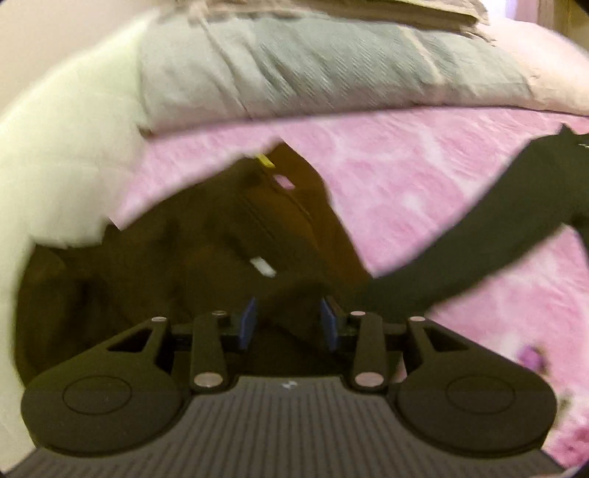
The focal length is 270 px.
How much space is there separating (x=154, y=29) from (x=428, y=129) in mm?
545

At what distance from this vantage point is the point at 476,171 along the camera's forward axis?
0.308m

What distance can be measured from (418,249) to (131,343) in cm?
26.3

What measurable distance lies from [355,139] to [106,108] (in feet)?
1.483

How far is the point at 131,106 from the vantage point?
0.423 metres

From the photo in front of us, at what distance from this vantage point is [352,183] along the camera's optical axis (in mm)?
327

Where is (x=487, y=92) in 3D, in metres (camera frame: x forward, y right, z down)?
(0.372, 0.369, -0.294)

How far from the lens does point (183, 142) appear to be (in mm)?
423

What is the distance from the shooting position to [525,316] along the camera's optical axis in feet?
0.702

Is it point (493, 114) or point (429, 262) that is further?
point (493, 114)

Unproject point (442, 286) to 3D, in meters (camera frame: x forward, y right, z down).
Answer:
(0.228, 0.135, 0.040)

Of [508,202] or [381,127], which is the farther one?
[381,127]

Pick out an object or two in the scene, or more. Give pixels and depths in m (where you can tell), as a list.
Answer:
- sleeve [479,235]: 0.251 m
- brown garment [206,250]

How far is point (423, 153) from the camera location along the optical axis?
33.8 centimetres

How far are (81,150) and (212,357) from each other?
45.4 centimetres

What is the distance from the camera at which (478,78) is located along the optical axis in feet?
1.196

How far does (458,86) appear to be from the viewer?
37.6 cm
